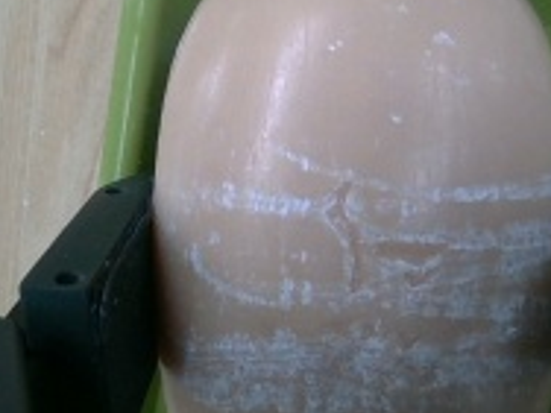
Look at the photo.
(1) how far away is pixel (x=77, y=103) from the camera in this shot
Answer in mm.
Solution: about 138 millimeters
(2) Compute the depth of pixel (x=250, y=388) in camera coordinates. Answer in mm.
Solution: about 69 millimeters
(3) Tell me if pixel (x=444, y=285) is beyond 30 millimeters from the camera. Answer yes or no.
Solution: yes
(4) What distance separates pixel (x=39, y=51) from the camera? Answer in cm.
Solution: about 13.8 centimeters
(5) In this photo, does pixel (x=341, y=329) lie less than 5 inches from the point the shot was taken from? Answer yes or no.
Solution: yes
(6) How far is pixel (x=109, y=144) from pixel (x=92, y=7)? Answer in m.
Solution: about 0.048 meters
